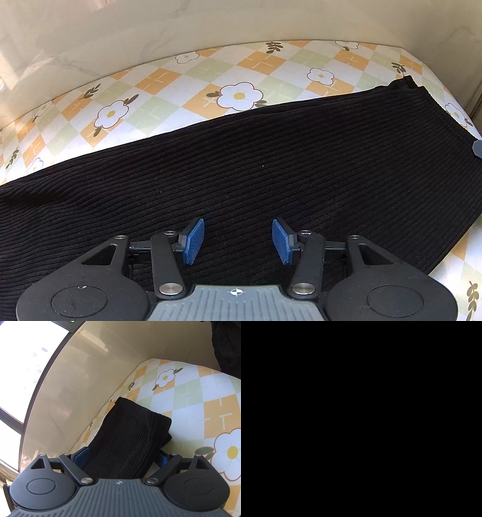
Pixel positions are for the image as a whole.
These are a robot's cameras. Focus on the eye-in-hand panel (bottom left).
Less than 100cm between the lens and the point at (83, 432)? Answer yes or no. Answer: Yes
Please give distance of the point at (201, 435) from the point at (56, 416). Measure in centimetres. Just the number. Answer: 54.0
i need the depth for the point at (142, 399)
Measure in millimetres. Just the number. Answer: 264
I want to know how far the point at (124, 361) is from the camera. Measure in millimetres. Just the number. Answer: 424
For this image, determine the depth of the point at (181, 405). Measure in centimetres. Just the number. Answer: 16.4
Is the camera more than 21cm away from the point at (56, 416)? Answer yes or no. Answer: Yes
